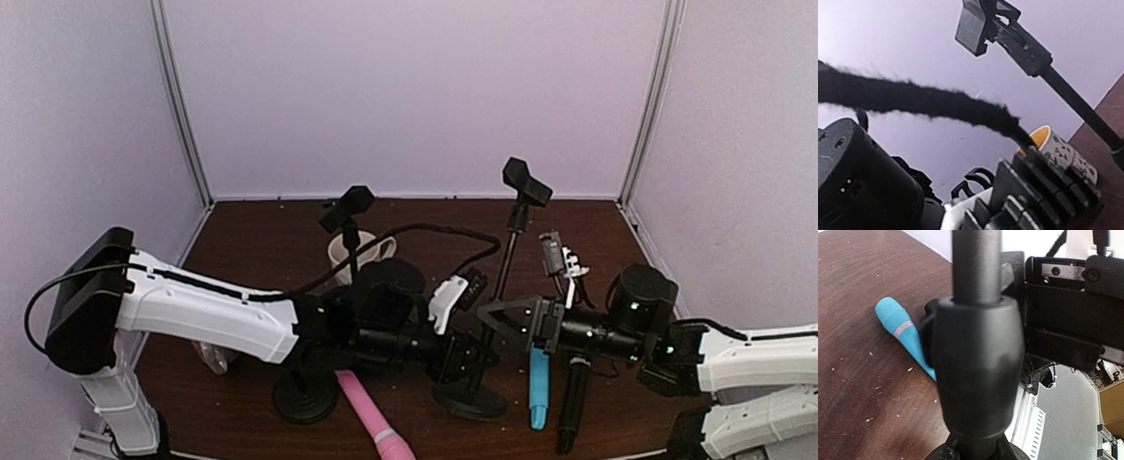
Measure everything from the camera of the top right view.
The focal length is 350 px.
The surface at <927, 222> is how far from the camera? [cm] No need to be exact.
I'd say 19 centimetres.
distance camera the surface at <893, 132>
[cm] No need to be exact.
Looks like 76 centimetres.
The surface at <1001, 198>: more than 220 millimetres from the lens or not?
no
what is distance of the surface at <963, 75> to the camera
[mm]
That's 777 millimetres.
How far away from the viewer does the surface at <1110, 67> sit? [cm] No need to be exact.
Close to 82 centimetres.
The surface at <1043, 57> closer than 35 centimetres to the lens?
yes
